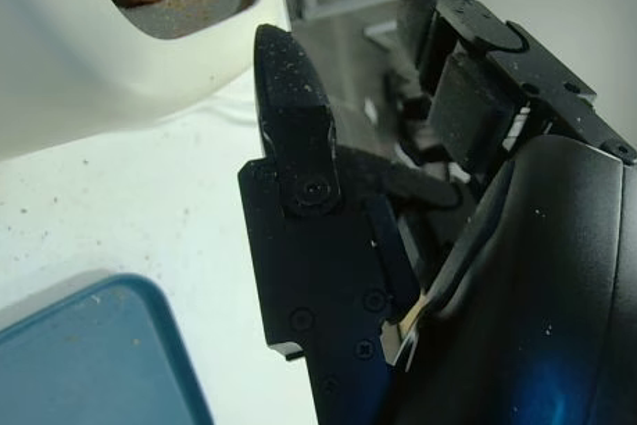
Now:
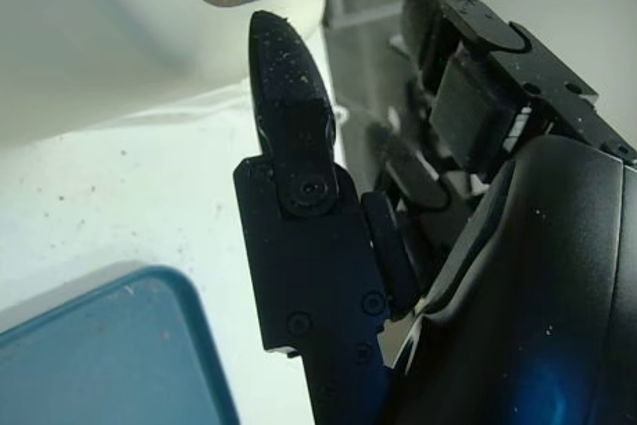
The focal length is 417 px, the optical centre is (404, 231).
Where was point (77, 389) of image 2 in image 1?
[46, 398]
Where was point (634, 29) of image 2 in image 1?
[606, 21]
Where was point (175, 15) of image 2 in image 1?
[121, 54]
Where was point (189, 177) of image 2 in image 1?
[155, 183]
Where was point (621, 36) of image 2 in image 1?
[593, 28]
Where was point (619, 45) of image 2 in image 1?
[592, 36]
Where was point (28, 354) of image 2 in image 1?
out of view
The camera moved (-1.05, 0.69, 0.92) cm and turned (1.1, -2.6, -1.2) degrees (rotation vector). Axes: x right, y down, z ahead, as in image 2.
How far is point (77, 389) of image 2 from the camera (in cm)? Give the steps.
In image 1: (46, 398)
Lens distortion: small
With the camera's turn undone = (46, 398) rotated by (-1.1, 2.6, 1.2) degrees = (72, 394)
Disparity in x = 72 - 77 = -5 px, too small to triangulate
Estimated depth ~ 20.7 cm
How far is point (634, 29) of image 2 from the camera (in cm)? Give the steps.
In image 1: (606, 21)
Lens distortion: small
With the camera's turn undone = (606, 21) rotated by (-1.1, 2.6, 1.2) degrees = (632, 31)
Disparity in x = 632 - 634 = -2 px, too small to triangulate
Estimated depth ~ 314.4 cm
